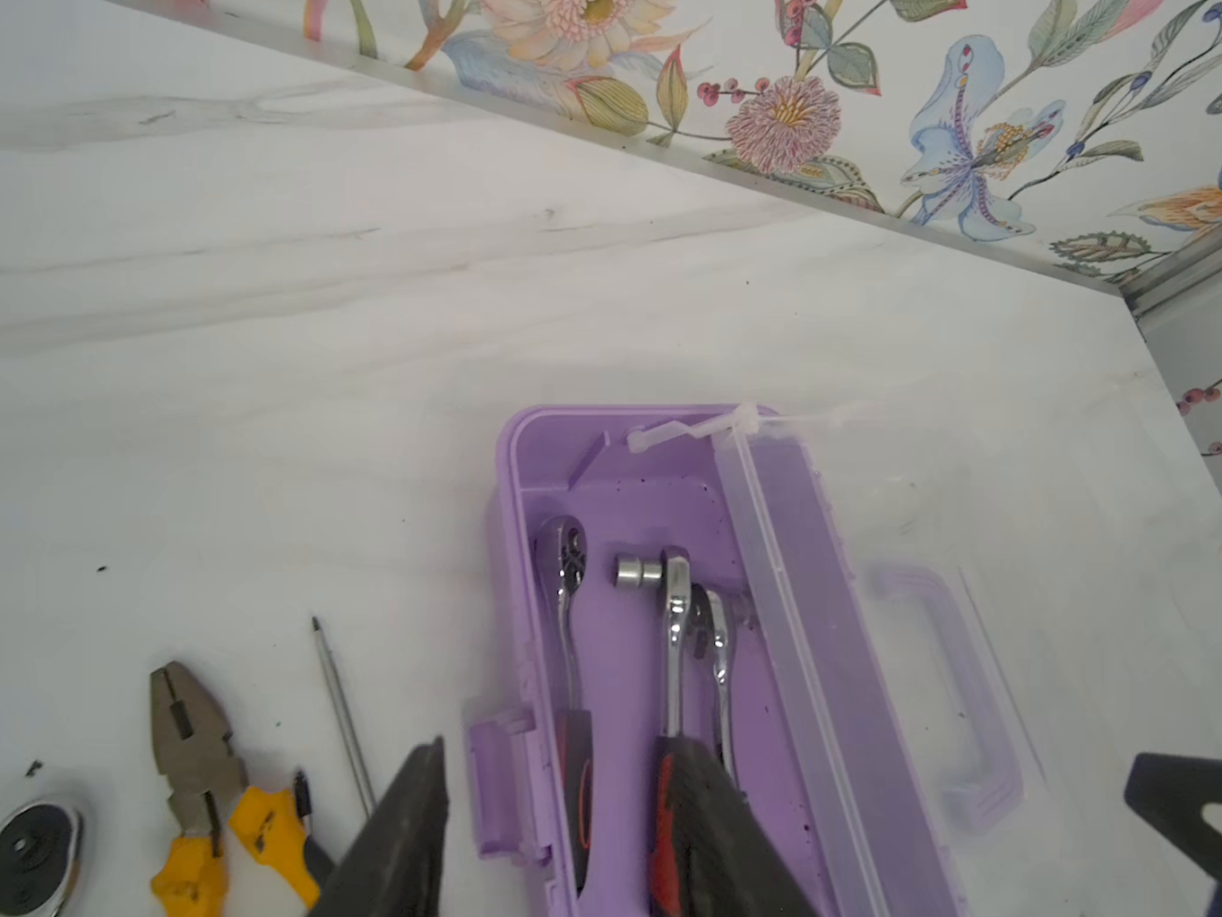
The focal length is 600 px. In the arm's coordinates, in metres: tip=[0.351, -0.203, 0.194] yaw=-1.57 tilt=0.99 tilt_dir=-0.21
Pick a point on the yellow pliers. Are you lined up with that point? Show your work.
Yellow pliers: pixel (202, 769)
Where the gripper would land, going straight down: (420, 781)
Error right in the image ≈ -0.080 m
Error up in the image ≈ 0.005 m
Image right, in the arm's axes = (cos(yaw), sin(yaw)) = (cos(-1.57), sin(-1.57)) = (0.001, -1.000)
Image up, in the arm's axes = (-sin(yaw), cos(yaw)) = (1.000, 0.001)
Move = error right × image right + error up × image up = -0.080 × (0.001, -1.000) + 0.005 × (1.000, 0.001) = (0.005, 0.080) m
Target = tip + move = (0.351, -0.203) + (0.005, 0.080) = (0.356, -0.123) m
Length of the move = √(0.005² + 0.080²) = 0.080 m
Lined up (within 0.02 m)? 0.080 ≥ 0.02, so no
